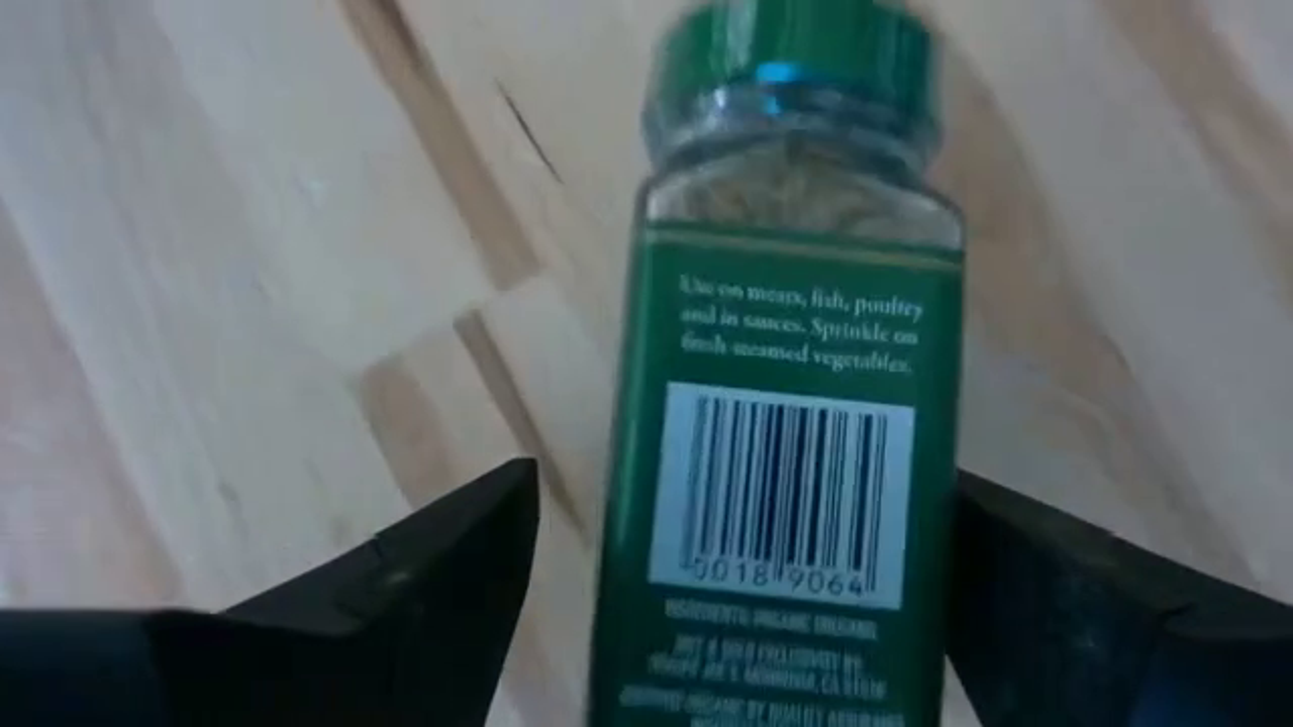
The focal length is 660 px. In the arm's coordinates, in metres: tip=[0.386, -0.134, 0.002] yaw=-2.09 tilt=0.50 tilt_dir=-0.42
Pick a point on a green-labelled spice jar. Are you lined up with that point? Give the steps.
Green-labelled spice jar: at (778, 505)
Spot straight below the gripper: (711, 483)
Error right in the picture ≈ 0.007 m
Error up in the picture ≈ -0.002 m
Picture right, in the arm's axes = (cos(yaw), sin(yaw)) = (cos(-2.09), sin(-2.09)) = (-0.496, -0.868)
Picture up, in the arm's axes = (-sin(yaw), cos(yaw)) = (0.868, -0.496)
Move = error right · picture right + error up · picture up = 0.007 · (-0.496, -0.868) + (-0.002) · (0.868, -0.496) = (-0.005, -0.005) m
Goal = tip + move = (0.386, -0.134) + (-0.005, -0.005) = (0.381, -0.139) m
Length of the move = √((-0.005)² + (-0.005)²) = 0.007 m
Lined up (within 0.02 m)? 0.007 < 0.02, so yes
